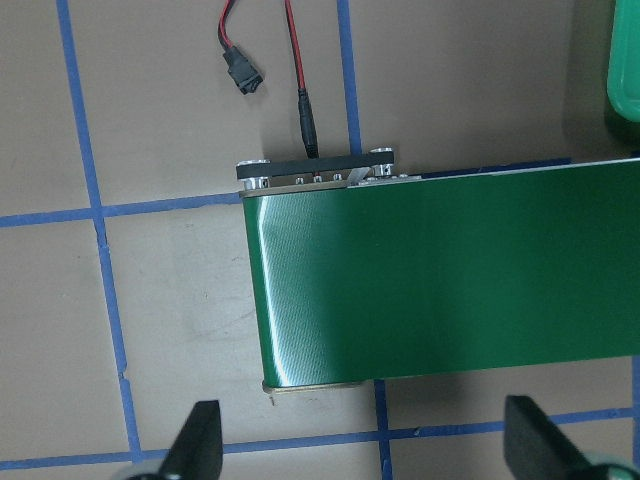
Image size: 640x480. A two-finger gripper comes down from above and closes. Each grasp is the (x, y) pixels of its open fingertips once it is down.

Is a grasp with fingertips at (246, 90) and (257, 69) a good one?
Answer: No

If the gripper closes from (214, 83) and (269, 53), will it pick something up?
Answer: Yes

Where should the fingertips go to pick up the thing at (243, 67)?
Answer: [[222, 84], [262, 56]]

